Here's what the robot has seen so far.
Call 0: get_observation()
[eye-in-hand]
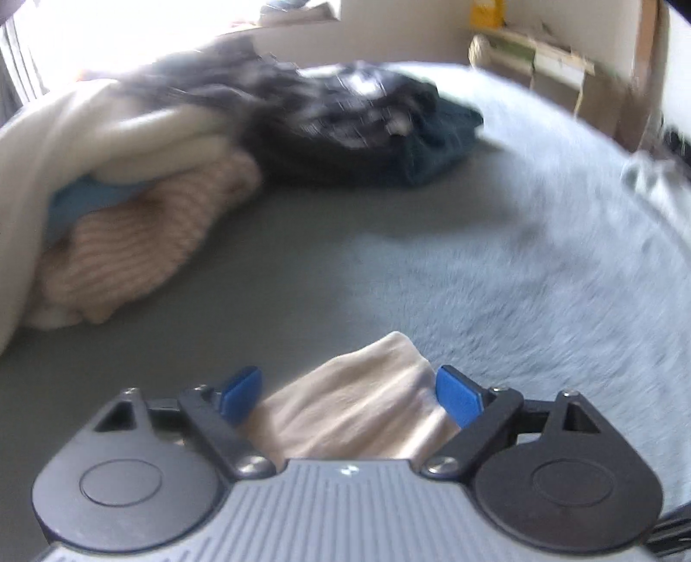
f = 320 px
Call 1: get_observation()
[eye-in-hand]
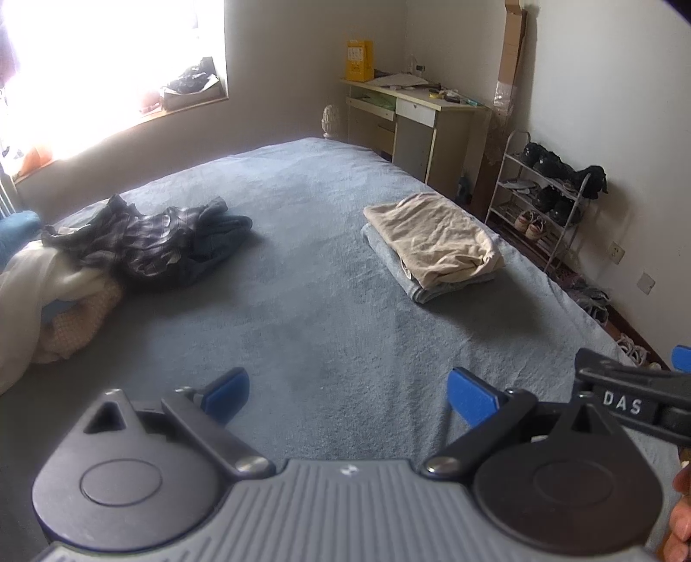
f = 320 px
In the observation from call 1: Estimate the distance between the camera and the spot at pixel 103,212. 22.0 inches
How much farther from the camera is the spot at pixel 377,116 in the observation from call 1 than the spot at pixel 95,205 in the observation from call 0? 59.8 inches
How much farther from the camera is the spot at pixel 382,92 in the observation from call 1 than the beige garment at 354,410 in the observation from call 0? 50.8 inches
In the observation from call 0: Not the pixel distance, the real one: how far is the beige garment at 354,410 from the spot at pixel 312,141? 8.9 inches
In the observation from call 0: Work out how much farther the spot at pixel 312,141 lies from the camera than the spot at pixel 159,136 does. 2.4 inches
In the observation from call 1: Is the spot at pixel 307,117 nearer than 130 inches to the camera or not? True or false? true
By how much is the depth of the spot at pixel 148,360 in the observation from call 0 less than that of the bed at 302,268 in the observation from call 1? 18.3 inches
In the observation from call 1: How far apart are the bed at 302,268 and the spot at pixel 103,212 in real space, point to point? 19.2 inches
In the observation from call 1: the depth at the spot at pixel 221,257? 26.0 inches
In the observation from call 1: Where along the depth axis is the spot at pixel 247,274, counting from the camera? 25.0 inches
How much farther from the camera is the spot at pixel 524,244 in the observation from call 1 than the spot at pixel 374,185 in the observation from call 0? 43.7 inches
